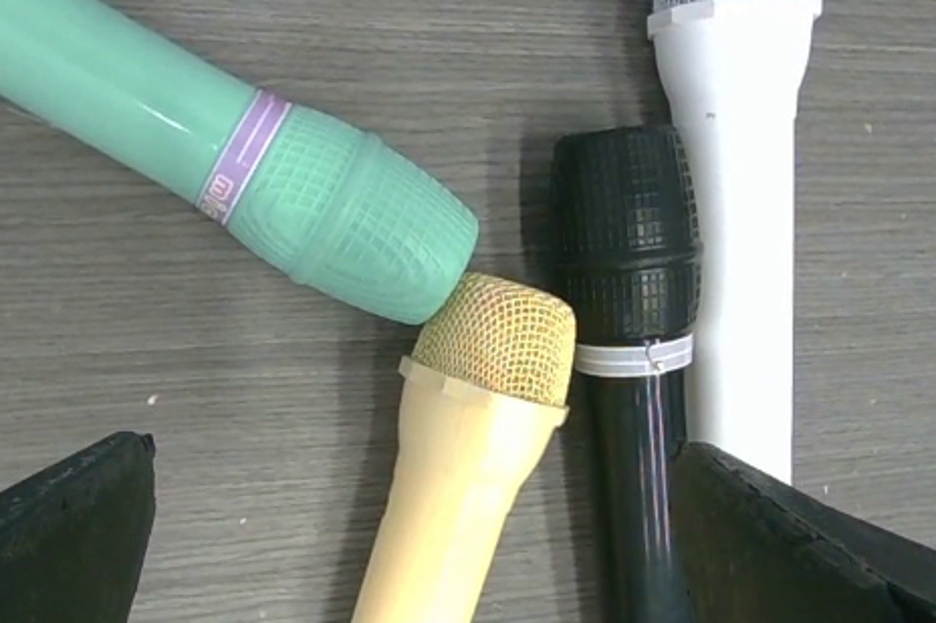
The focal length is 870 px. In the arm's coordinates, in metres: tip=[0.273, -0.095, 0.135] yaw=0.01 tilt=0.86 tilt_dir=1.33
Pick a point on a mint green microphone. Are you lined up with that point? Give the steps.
Mint green microphone: at (325, 202)
Spot straight below the gripper: (305, 385)
Error right in the picture ≈ -0.001 m
Error up in the picture ≈ 0.050 m
Picture right, in the arm's axes = (cos(yaw), sin(yaw)) = (cos(0.01), sin(0.01)) = (1.000, 0.010)
Picture up, in the arm's axes = (-sin(yaw), cos(yaw)) = (-0.010, 1.000)
Move = error right × picture right + error up × picture up = -0.001 × (1.000, 0.010) + 0.050 × (-0.010, 1.000) = (-0.002, 0.050) m
Goal = tip + move = (0.273, -0.095) + (-0.002, 0.050) = (0.271, -0.045) m
Distance to move = √((-0.002)² + 0.050²) = 0.050 m
Lined up (within 0.02 m)? 0.050 ≥ 0.02, so no
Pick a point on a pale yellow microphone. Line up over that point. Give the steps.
Pale yellow microphone: at (485, 369)
Spot straight below the gripper: (305, 385)
Error right in the picture ≈ 0.041 m
Error up in the picture ≈ 0.007 m
Picture right, in the arm's axes = (cos(yaw), sin(yaw)) = (cos(0.01), sin(0.01)) = (1.000, 0.010)
Picture up, in the arm's axes = (-sin(yaw), cos(yaw)) = (-0.010, 1.000)
Move = error right × picture right + error up × picture up = 0.041 × (1.000, 0.010) + 0.007 × (-0.010, 1.000) = (0.041, 0.007) m
Goal = tip + move = (0.273, -0.095) + (0.041, 0.007) = (0.314, -0.088) m
Distance to move = √(0.041² + 0.007²) = 0.042 m
Lined up already (within 0.02 m)? 0.042 ≥ 0.02, so no
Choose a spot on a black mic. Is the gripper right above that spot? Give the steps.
Black mic: at (622, 178)
Spot straight below the gripper: (305, 385)
Error right in the picture ≈ 0.082 m
Error up in the picture ≈ 0.060 m
Picture right, in the arm's axes = (cos(yaw), sin(yaw)) = (cos(0.01), sin(0.01)) = (1.000, 0.010)
Picture up, in the arm's axes = (-sin(yaw), cos(yaw)) = (-0.010, 1.000)
Move = error right × picture right + error up × picture up = 0.082 × (1.000, 0.010) + 0.060 × (-0.010, 1.000) = (0.081, 0.061) m
Goal = tip + move = (0.273, -0.095) + (0.081, 0.061) = (0.354, -0.034) m
Distance to move = √(0.081² + 0.061²) = 0.101 m
Lined up (within 0.02 m)? 0.101 ≥ 0.02, so no
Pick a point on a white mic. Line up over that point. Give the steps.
White mic: at (735, 15)
Spot straight below the gripper: (305, 385)
Error right in the picture ≈ 0.113 m
Error up in the picture ≈ 0.106 m
Picture right, in the arm's axes = (cos(yaw), sin(yaw)) = (cos(0.01), sin(0.01)) = (1.000, 0.010)
Picture up, in the arm's axes = (-sin(yaw), cos(yaw)) = (-0.010, 1.000)
Move = error right × picture right + error up × picture up = 0.113 × (1.000, 0.010) + 0.106 × (-0.010, 1.000) = (0.112, 0.107) m
Goal = tip + move = (0.273, -0.095) + (0.112, 0.107) = (0.385, 0.012) m
Distance to move = √(0.112² + 0.107²) = 0.155 m
Lined up already (within 0.02 m)? 0.155 ≥ 0.02, so no
